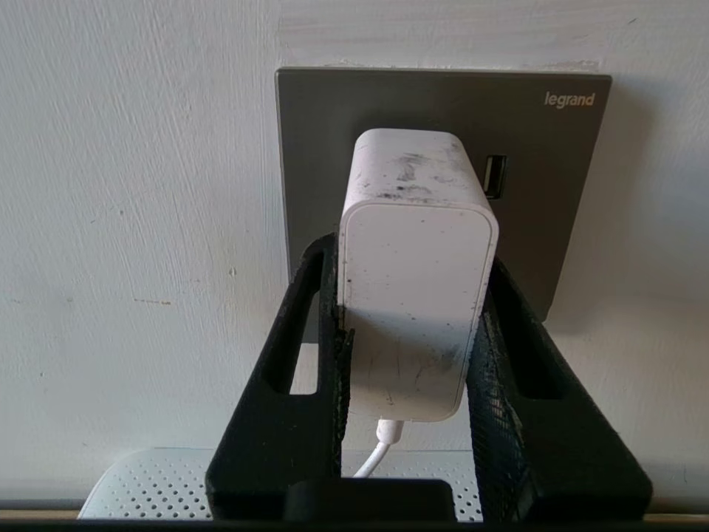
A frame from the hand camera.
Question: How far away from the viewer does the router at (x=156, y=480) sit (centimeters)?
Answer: About 20.3 centimeters

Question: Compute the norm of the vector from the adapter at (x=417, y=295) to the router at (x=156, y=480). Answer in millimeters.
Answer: About 167 millimeters

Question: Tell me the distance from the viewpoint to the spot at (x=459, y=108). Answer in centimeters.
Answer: About 13.4 centimeters

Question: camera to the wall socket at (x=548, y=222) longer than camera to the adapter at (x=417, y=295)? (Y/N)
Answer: Y

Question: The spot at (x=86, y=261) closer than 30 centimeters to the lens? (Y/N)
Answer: Y

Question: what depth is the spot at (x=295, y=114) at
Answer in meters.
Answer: About 0.136 meters

